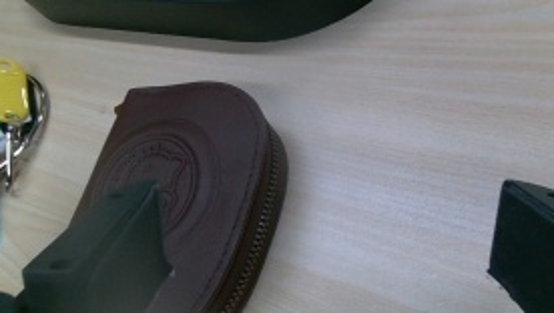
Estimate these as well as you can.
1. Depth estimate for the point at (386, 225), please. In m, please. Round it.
0.16 metres or so.
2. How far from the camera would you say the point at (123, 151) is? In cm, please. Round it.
Maybe 19 centimetres.
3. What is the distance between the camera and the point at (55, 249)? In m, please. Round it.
Close to 0.07 metres.
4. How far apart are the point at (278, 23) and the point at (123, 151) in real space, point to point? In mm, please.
Just about 90 millimetres.
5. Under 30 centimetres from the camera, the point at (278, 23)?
yes
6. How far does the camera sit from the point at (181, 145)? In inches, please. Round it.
Maybe 7 inches.
